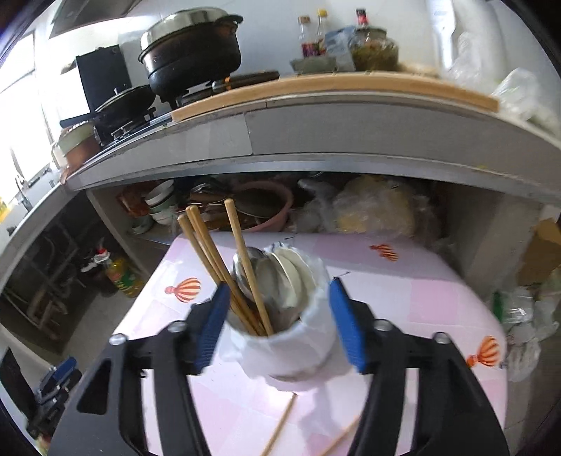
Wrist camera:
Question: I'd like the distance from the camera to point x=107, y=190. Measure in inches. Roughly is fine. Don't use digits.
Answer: Thirty-one inches.

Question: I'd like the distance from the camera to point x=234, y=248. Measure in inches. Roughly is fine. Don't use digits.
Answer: Nineteen inches.

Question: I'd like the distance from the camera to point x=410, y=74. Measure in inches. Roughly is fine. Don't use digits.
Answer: Fourteen inches.

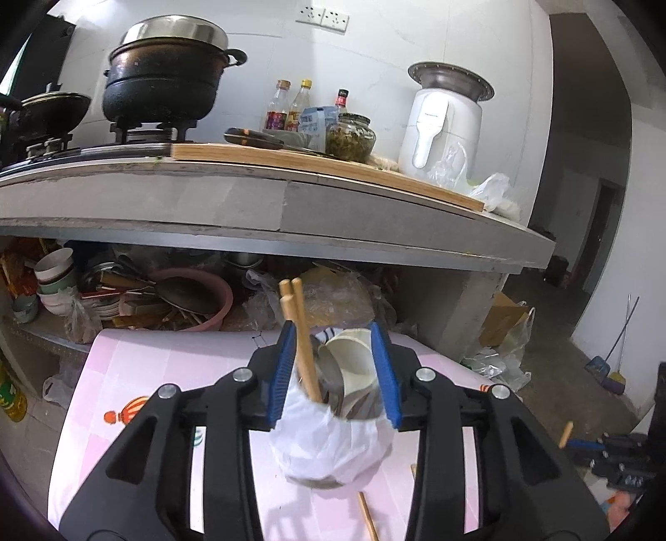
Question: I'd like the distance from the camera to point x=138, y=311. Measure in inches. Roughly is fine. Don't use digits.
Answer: Sixteen inches.

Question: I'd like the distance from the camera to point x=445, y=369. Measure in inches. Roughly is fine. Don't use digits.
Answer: Eighteen inches.

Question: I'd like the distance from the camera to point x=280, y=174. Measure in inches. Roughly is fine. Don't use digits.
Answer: Ten inches.

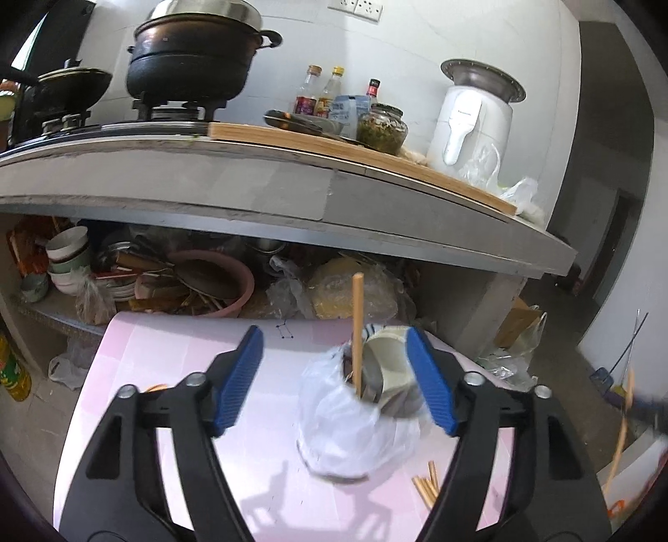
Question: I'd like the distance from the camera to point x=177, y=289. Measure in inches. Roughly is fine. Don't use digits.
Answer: Eighteen inches.

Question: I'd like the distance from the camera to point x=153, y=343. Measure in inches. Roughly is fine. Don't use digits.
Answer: Twelve inches.

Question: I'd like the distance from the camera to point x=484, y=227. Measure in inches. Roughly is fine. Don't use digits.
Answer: Twelve inches.

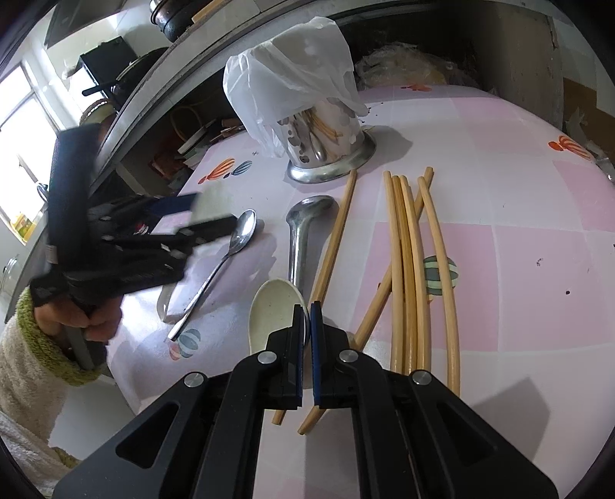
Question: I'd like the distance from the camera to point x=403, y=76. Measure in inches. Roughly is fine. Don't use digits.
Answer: Thirteen inches.

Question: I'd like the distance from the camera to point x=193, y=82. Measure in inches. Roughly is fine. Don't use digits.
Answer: Sixteen inches.

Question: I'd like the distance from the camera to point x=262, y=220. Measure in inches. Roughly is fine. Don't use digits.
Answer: Ten inches.

